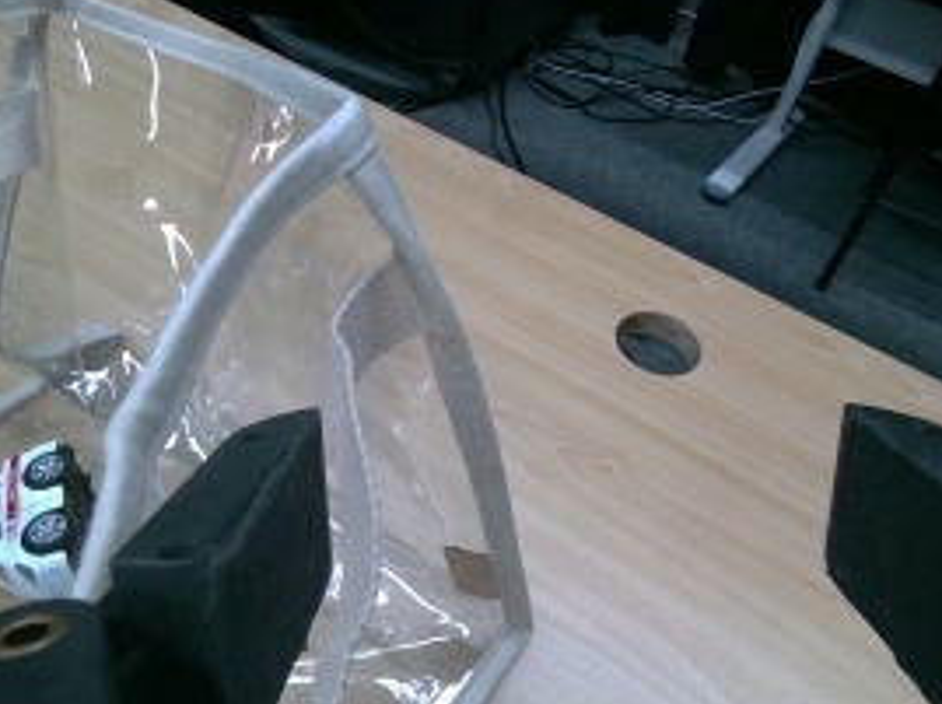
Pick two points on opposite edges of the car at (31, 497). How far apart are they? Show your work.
True span ~ 5.3 cm
Opposite edges: (7, 587), (46, 442)
Span in pixels = sqrt((46 - 7)**2 + (587 - 442)**2) = 150 px
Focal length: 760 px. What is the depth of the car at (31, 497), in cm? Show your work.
Depth = focal length * true span / span in pixels = 760 * 5.3 / 150 = 26.9 cm
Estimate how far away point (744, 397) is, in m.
0.410
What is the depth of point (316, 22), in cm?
164.1
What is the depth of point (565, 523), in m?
0.342
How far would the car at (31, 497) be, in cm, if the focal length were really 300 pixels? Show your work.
Depth = focal length * true span / span in pixels = 300 * 5.3 / 150 = 10.6 cm
